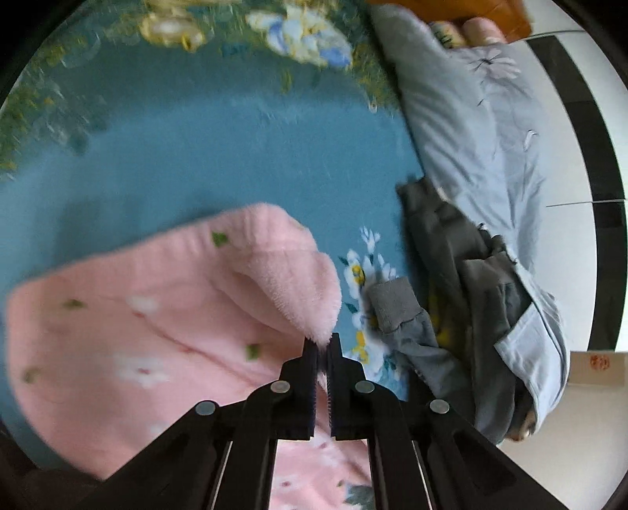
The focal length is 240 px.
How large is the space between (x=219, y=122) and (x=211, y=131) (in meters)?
0.014

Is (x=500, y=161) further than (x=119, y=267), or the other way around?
(x=500, y=161)

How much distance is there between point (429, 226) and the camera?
0.303 metres

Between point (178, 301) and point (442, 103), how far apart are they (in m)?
0.474

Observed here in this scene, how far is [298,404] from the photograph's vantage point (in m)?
0.070

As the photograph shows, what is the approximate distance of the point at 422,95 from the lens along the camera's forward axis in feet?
1.027

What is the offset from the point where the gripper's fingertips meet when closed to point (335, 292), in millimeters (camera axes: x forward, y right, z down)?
(2, 10, -26)

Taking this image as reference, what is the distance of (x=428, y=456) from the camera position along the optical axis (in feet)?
0.152

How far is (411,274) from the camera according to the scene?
33.2 centimetres

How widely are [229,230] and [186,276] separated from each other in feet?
0.144

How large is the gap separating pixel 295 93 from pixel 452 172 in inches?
11.55

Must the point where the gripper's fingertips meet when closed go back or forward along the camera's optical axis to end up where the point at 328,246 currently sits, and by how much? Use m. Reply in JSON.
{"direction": "forward", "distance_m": 0.120}

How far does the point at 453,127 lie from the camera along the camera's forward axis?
31.4 centimetres

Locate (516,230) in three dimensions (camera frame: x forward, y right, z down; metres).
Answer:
(0.641, 0.724, -0.162)

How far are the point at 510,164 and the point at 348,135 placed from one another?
2.020ft

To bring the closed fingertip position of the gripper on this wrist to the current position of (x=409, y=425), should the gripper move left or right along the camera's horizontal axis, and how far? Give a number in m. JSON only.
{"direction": "right", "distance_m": 0.028}

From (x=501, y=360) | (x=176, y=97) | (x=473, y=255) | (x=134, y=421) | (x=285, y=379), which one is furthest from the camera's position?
(x=473, y=255)

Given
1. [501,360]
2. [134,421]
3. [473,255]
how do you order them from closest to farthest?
1. [134,421]
2. [501,360]
3. [473,255]

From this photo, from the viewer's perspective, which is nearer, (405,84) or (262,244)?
(262,244)

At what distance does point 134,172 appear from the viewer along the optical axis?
0.464 ft

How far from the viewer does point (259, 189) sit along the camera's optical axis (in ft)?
0.680

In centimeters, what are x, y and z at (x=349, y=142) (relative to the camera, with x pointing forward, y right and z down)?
(27.4, 4.2, -16.9)

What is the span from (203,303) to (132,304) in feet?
0.183

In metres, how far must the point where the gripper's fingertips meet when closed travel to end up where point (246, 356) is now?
0.065

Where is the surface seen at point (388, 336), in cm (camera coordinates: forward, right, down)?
(26.4, 8.3, 7.1)

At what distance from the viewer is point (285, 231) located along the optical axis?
15.5cm

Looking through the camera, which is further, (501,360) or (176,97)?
(501,360)
